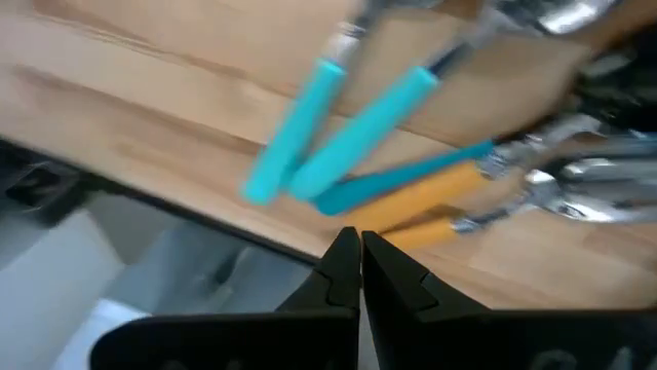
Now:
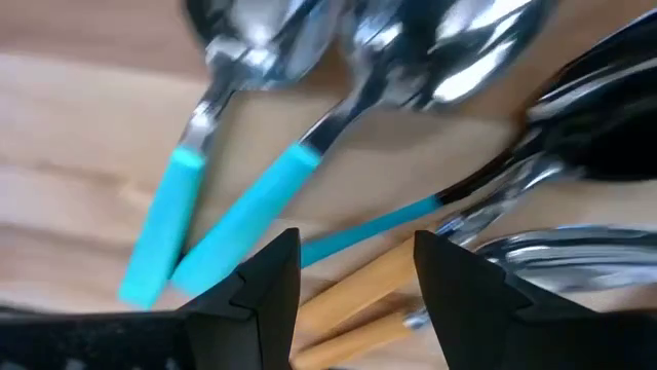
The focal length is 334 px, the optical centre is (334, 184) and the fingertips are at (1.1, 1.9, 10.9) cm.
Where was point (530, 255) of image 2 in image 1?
[588, 170]
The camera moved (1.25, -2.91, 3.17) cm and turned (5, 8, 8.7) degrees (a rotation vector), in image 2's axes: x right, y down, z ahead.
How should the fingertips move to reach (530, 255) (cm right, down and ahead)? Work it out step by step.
Same point in image 1: (588, 170)
Lens distortion: small
Corrected for the turn = (588, 170) rotated by (-5, -8, -8.7) degrees = (518, 168)
Parallax in y = 168 − 255 = -87 px
Pixels from centre = 168 − 184 = -16 px
Depth = (focal length × move down − pixels from centre × move ahead) / parallax = (334 × (-2.91) − (-16) × 3.17) / (-87) = (-971.94 − (-50.72)) / (-87) = -921.22 / (-87) = 10.6 cm
Right of the camera = (x − centre x) × depth / focal length = (530 − 334) × 10.6 / 334 = 6.2 cm
Down from the camera = (y − centre y) × depth / focal length = (255 − 184) × 10.6 / 334 = 2.3 cm
From the fingertips = (right, down, depth) − fingertips = (6.2, 2.3, 10.6) − (1.1, 1.9, 10.9) = (5.1, 0.4, -0.3) cm
Is that point where the fingertips would close? no
